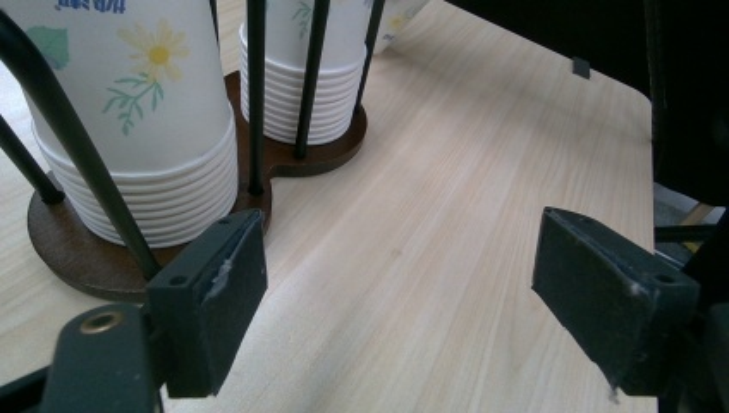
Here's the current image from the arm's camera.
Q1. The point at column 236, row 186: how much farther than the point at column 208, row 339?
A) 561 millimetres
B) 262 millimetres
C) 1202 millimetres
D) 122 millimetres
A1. D

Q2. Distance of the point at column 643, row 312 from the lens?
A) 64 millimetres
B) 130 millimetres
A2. A

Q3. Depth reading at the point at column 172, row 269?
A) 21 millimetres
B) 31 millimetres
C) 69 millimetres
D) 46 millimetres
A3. C

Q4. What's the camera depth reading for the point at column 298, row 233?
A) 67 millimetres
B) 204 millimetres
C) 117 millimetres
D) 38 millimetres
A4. B

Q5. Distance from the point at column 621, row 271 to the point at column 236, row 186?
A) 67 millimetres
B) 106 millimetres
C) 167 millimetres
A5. C

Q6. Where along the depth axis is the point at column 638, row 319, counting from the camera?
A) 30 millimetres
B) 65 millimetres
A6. B

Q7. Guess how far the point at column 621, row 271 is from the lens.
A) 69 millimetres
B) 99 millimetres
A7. A

